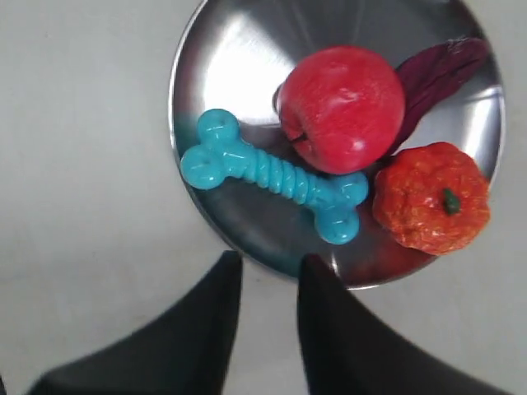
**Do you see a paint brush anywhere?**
No

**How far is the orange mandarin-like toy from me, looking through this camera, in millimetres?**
285

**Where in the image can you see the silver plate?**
(222, 49)

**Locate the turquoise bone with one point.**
(276, 174)

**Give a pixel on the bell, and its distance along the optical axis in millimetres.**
No bell visible

